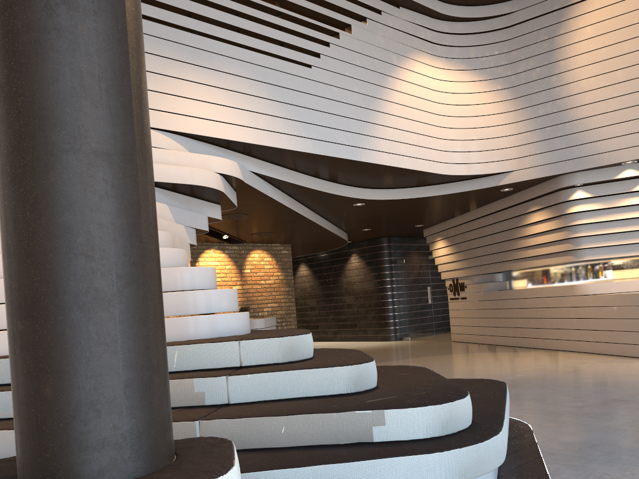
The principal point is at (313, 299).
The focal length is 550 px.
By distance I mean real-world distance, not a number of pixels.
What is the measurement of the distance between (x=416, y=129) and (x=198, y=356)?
5721 mm

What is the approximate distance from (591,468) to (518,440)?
2.52ft

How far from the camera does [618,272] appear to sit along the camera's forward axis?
8.66m

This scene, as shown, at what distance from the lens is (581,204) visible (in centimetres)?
819

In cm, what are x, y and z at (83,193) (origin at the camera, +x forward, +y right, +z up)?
(126, -53, 24)

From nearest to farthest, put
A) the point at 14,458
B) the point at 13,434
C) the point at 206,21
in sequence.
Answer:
the point at 14,458, the point at 13,434, the point at 206,21

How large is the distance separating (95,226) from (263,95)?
5.26 meters

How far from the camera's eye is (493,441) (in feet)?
8.90

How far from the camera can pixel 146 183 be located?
140 cm

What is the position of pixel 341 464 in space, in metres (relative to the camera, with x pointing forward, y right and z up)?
(2.49, 0.13, -0.75)

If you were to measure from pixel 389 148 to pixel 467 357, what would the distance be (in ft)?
12.9

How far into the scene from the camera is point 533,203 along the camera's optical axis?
29.6 feet

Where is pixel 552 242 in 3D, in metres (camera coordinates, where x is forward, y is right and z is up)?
(9.13, 3.97, 0.94)

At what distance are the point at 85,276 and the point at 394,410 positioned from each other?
1823mm

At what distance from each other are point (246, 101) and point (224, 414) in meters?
4.12

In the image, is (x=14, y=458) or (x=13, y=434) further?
(x=13, y=434)

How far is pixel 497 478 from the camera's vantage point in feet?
10.5

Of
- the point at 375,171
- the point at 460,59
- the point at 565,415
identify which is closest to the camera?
the point at 565,415

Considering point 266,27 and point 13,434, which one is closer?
point 13,434

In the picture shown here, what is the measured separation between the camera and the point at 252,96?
19.7 ft

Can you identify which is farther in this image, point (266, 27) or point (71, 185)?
point (266, 27)

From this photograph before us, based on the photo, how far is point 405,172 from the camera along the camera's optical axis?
26.0 feet

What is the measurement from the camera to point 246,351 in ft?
11.0
